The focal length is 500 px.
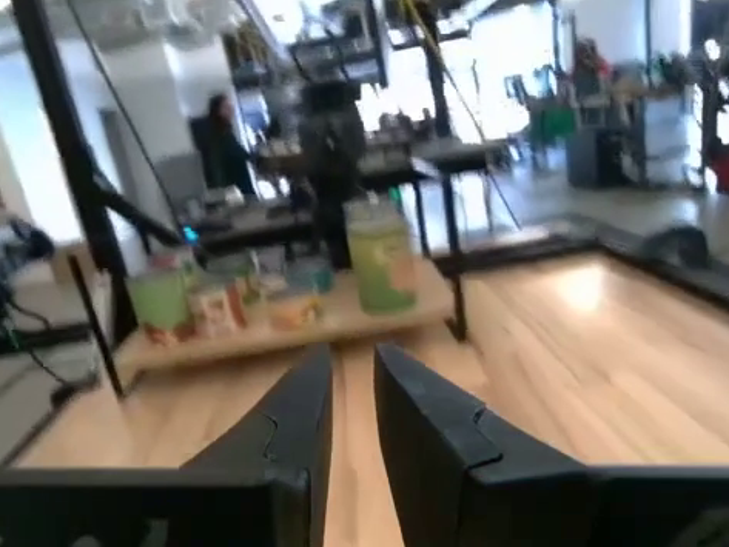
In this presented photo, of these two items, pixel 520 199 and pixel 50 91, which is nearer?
pixel 50 91

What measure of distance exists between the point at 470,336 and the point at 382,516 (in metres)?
0.278

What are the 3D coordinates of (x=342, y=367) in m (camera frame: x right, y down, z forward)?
(-0.025, 0.103, 0.551)

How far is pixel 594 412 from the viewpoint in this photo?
41.4 centimetres

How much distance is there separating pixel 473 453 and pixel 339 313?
1.729 feet

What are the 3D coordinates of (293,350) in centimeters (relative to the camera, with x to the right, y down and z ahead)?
(-8.8, 9.4, 60.8)

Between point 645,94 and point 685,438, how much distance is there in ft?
15.380

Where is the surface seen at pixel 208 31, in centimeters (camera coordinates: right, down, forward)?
(-118.4, -184.0, 369.9)

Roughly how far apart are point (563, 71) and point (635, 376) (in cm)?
472.8

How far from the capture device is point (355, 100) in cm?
61.7

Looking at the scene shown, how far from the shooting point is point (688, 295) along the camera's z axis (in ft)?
1.944

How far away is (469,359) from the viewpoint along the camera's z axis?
526 millimetres

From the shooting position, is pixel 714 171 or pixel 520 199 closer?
pixel 714 171

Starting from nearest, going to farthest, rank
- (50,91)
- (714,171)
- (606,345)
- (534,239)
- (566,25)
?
(606,345)
(50,91)
(534,239)
(714,171)
(566,25)

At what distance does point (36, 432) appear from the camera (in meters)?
0.510

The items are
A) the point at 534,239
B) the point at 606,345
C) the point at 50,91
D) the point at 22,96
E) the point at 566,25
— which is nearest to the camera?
the point at 606,345

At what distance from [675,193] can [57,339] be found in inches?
179.90

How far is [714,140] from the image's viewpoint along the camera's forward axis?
4020mm

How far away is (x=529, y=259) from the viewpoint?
0.778 m

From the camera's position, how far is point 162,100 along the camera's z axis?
3.747m

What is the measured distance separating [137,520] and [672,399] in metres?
0.468

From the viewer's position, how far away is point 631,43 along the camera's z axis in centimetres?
426.6

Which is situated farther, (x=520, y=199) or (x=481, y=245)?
(x=520, y=199)
